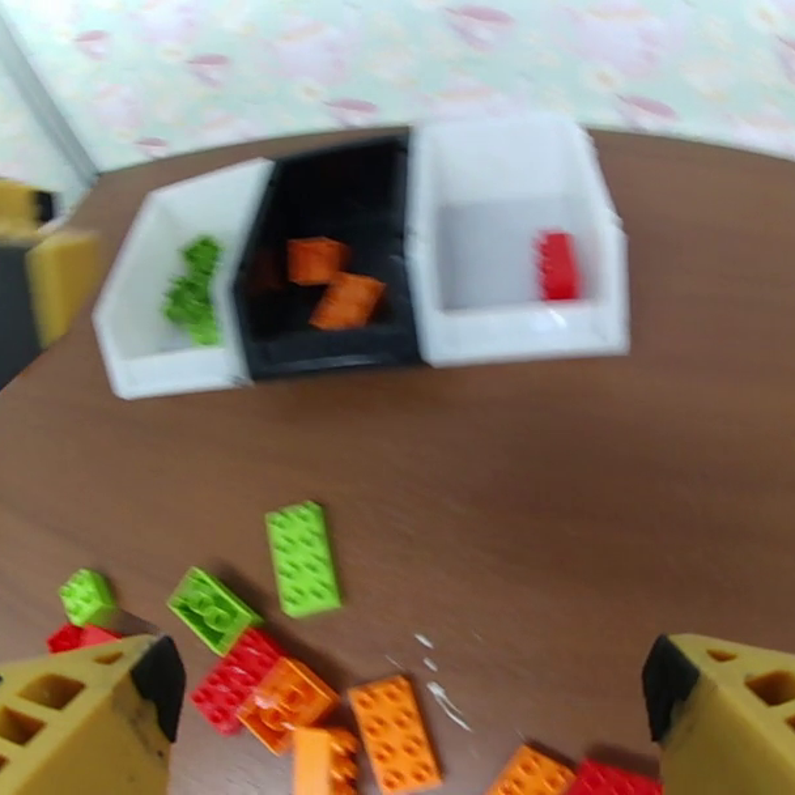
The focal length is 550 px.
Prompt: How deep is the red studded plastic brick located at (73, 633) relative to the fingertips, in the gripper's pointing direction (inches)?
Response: Only counting the approach direction, the red studded plastic brick located at (73, 633) is forward of the fingertip plane by 4.9in.

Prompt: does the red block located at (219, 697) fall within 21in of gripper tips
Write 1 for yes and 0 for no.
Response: 1

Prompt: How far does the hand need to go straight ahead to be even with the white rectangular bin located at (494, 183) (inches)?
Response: The axial distance from the jaws to the white rectangular bin located at (494, 183) is 15.0in.

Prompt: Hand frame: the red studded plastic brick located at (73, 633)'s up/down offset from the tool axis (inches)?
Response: The vertical component of the red studded plastic brick located at (73, 633)'s offset from the gripper axis, in the wrist image, is 7.3in down.

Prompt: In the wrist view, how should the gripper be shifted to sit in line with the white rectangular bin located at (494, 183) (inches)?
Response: Pointing the fingers straight at the white rectangular bin located at (494, 183) calls for a shift of 2.0in right and 2.1in up.

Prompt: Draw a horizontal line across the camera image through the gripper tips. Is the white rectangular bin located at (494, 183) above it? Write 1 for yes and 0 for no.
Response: 1.

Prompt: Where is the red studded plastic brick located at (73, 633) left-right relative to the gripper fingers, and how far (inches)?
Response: Taken left-right from the claw, the red studded plastic brick located at (73, 633) is located 9.6in left.

